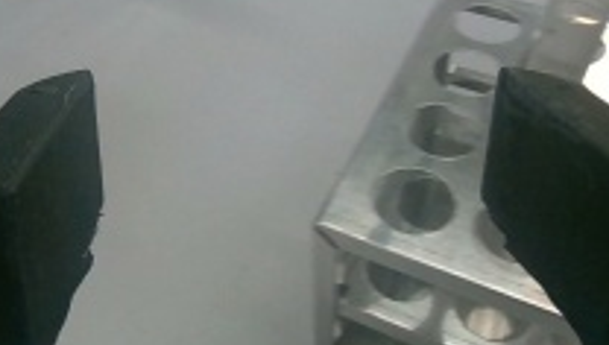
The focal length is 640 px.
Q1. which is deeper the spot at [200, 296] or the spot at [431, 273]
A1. spot at [200, 296]

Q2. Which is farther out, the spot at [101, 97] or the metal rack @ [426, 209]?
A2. spot at [101, 97]

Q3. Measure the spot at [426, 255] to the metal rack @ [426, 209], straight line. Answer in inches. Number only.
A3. 0.6

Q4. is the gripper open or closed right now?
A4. the gripper is open, with a wide gap between its fingers.

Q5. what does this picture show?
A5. two dark gripper fingers are over a pale grey surface, with a silver metal rack with round holes on the right.

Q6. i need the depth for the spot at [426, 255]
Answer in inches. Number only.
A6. 5.5

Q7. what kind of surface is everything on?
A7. a plain, light grey surface

